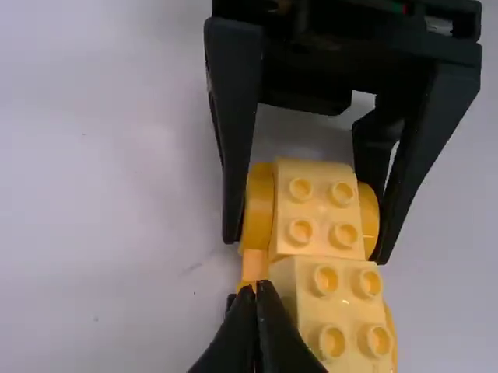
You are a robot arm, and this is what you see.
Question: From the wrist camera, does the yellow block at (x=317, y=217) show up left or right of the gripper?
Answer: My answer: right.

Question: If we only count the gripper's forward direction, how far is the yellow block at (x=317, y=217) from the fingertips? (Unit: inches)
Answer: The yellow block at (x=317, y=217): 1.0 inches.

